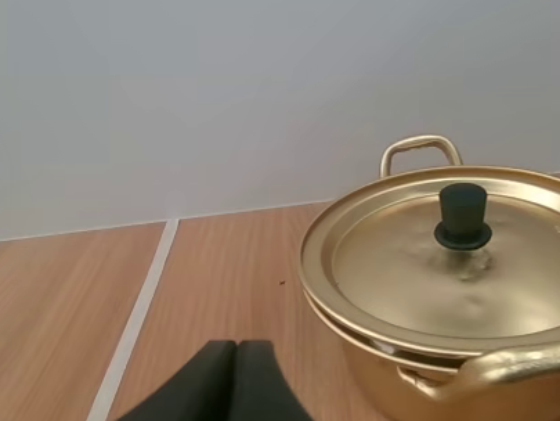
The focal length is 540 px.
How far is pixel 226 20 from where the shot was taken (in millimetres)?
417

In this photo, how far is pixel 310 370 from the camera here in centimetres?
31.1

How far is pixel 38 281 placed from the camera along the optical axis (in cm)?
44.7

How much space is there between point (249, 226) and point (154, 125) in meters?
0.118

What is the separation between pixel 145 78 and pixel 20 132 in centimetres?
12.5

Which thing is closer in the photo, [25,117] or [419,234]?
[419,234]

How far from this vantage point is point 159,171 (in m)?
0.483

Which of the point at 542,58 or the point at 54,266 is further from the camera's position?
the point at 54,266

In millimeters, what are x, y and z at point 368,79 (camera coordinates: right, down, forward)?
(72, -105, 436)

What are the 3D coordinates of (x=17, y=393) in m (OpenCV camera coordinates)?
(-0.162, 0.113, 0.331)

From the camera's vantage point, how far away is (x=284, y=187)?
1.599 ft

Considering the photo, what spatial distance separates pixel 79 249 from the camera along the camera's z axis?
48.3 centimetres

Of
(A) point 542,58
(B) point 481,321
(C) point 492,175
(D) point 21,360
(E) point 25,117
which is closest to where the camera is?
(B) point 481,321

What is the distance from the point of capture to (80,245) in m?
0.490

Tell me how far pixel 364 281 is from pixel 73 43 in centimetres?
31.1

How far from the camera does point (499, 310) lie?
22.4 cm

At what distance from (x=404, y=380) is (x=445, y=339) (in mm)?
28

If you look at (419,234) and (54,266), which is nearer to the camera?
(419,234)

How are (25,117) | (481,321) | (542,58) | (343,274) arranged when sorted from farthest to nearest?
(25,117)
(542,58)
(343,274)
(481,321)

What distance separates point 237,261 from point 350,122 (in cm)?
15.0

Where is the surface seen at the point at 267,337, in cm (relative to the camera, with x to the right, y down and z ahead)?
(-0.8, 8.1, 34.2)

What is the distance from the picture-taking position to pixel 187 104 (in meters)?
0.452

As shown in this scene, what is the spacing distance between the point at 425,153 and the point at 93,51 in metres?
0.285
